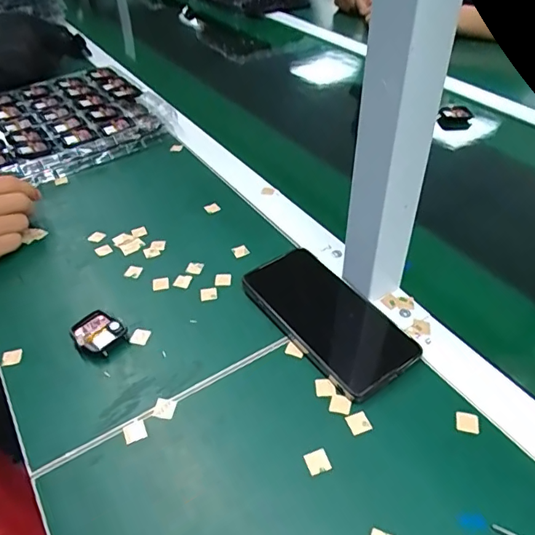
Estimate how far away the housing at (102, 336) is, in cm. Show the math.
Edges: (81, 353), (117, 318)
Real size ≈ 4.4 cm
Size in the image = sqrt((117 - 81)^2 + (353 - 318)^2) = 50 px
Focal length ≈ 490 px
Distance = focal length * real size / size in the image = 490 * 4.4 / 50 = 43.1 cm
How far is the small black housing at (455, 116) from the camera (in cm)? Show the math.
Edges: (437, 117), (473, 117)
Real size ≈ 5.4 cm
Size in the image = 473 - 437 = 36 px
Distance = focal length * real size / size in the image = 490 * 5.4 / 36 = 73.5 cm
